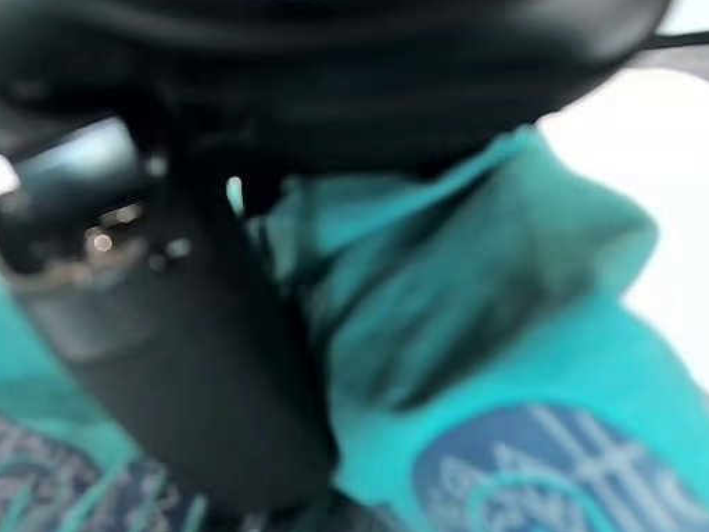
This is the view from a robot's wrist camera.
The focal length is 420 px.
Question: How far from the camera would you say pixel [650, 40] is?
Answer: 69 millimeters or so.

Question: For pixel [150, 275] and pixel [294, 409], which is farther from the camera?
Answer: It's pixel [294, 409].

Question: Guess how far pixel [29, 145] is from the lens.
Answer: Somewhere near 55 millimeters.

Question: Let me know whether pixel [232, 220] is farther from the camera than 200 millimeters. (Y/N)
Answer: N.

